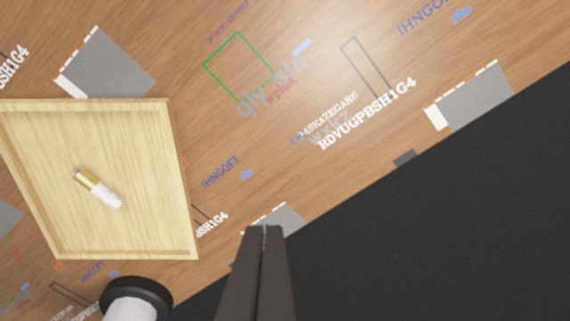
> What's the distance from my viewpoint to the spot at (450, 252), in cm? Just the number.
161.2
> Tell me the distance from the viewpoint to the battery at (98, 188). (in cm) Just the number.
32.4
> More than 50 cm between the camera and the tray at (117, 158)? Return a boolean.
False
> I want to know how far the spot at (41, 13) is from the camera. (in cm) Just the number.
25.6
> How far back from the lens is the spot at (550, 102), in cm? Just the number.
121.0
